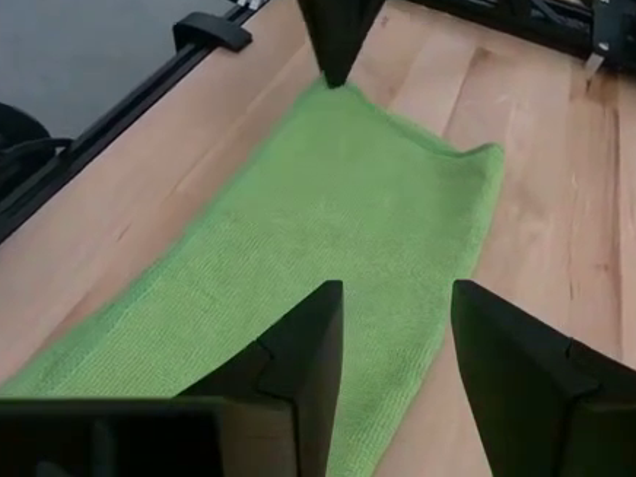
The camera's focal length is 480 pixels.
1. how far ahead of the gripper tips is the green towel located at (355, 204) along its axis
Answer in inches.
Close to 7.4 in.
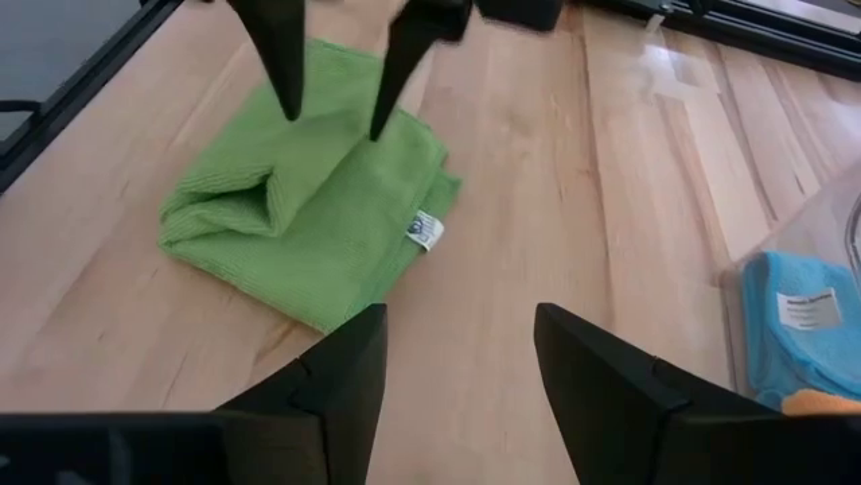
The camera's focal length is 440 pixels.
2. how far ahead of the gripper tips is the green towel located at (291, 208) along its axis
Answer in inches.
Close to 4.5 in.
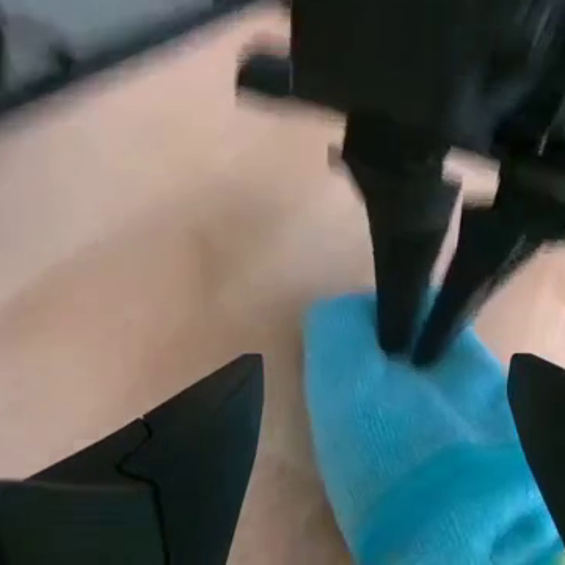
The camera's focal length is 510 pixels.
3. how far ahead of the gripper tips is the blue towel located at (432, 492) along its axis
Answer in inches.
Close to 0.9 in.
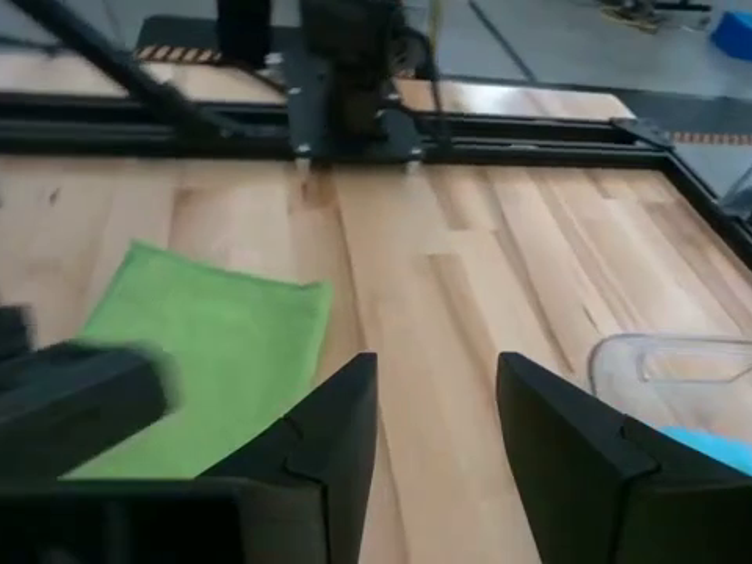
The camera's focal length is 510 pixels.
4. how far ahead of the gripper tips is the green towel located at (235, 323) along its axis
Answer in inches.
Close to 8.6 in.
